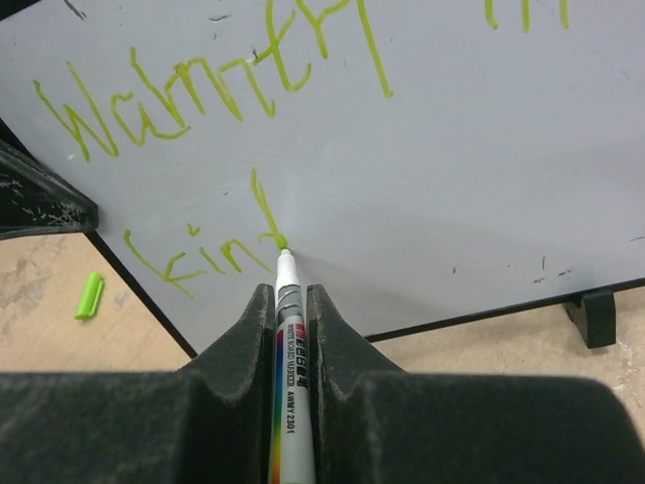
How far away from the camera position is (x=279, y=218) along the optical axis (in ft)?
0.625

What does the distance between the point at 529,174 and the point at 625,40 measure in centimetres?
4.9

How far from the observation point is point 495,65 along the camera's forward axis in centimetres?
14.3

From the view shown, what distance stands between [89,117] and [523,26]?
152mm

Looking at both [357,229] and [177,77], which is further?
[357,229]

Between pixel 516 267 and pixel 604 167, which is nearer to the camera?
pixel 604 167

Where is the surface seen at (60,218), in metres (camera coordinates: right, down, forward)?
(-0.112, -0.010, 0.180)

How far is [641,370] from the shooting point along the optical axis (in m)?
0.222

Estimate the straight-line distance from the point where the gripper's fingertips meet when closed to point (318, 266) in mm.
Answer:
62

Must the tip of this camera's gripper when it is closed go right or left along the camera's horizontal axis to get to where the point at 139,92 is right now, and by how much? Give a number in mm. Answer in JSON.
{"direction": "left", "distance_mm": 55}

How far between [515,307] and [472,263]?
37 mm

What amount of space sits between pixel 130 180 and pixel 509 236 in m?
0.160

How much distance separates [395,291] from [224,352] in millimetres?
132

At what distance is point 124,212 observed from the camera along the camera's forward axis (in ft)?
0.624

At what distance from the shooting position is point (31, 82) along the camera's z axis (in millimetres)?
153

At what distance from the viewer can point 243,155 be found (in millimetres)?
170

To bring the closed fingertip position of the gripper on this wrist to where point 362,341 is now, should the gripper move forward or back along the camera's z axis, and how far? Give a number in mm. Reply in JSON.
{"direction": "back", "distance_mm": 46}

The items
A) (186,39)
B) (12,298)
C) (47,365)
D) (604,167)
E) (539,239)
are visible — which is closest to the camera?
(186,39)

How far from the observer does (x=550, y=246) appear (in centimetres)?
18.8

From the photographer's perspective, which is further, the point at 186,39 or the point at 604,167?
the point at 604,167

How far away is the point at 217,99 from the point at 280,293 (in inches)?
2.87

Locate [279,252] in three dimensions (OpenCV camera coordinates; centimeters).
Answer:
(-2.0, 0.5, 20.4)

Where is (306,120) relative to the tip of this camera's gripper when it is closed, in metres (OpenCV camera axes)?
(0.005, -0.072, 0.010)

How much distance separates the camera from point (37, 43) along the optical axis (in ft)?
0.472

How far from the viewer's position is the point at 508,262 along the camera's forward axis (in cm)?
19.5

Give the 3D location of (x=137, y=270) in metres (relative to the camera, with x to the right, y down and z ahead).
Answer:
(-0.093, 0.014, 0.214)

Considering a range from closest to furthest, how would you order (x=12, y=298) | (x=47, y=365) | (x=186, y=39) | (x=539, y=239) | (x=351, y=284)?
(x=186, y=39), (x=539, y=239), (x=351, y=284), (x=47, y=365), (x=12, y=298)
